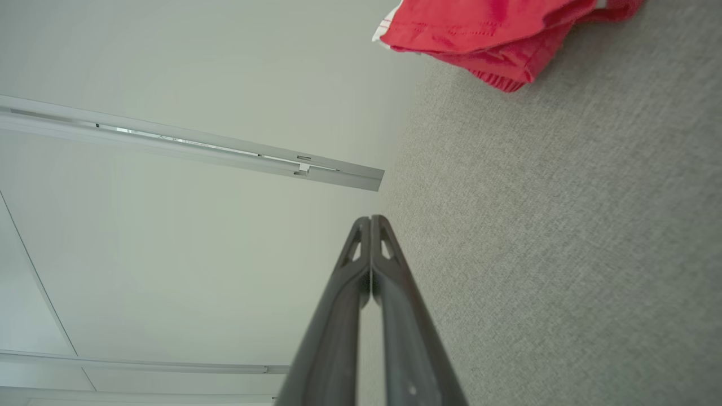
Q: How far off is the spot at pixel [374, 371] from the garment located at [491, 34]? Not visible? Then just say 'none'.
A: 13.7in.
